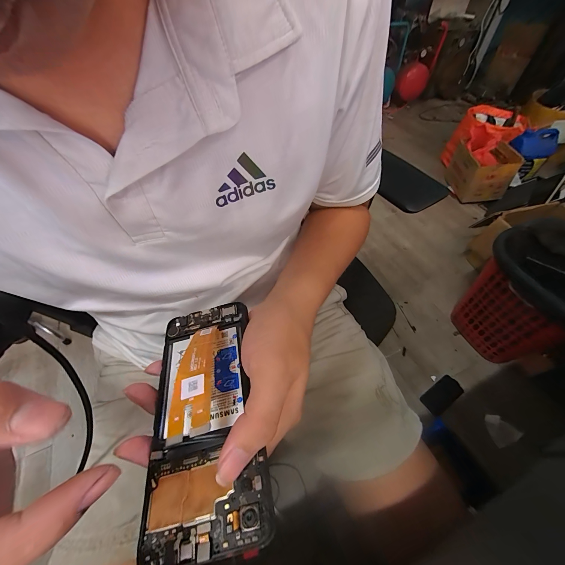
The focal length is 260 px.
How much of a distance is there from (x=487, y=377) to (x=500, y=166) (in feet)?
3.222

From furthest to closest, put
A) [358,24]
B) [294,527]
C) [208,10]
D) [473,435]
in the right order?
[473,435], [294,527], [358,24], [208,10]

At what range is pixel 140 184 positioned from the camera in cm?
18.6

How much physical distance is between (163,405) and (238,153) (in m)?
0.193

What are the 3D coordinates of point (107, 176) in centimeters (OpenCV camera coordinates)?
(-11.7, -7.0, 17.0)

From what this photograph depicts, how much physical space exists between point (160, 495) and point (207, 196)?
0.657 feet

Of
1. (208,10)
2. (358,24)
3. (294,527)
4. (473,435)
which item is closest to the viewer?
(208,10)

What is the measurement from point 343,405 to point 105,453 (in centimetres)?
29.2

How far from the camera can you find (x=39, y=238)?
0.193m

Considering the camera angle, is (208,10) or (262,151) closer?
(208,10)

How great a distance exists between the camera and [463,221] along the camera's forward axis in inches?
48.91

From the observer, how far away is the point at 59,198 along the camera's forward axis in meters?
0.178

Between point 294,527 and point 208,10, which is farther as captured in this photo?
point 294,527

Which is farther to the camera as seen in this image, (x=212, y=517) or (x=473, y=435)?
(x=473, y=435)

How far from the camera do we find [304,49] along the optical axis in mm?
177

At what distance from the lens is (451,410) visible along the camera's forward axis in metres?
0.782

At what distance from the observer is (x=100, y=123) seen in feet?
0.525

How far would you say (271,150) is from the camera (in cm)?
20.3

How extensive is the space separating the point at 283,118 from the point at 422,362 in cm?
91.6

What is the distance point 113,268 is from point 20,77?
138mm

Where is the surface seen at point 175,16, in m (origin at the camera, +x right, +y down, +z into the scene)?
(-0.056, -0.140, 0.135)

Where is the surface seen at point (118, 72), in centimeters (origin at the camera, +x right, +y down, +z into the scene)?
(-9.5, -12.2, 14.9)

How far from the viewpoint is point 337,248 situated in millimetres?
298
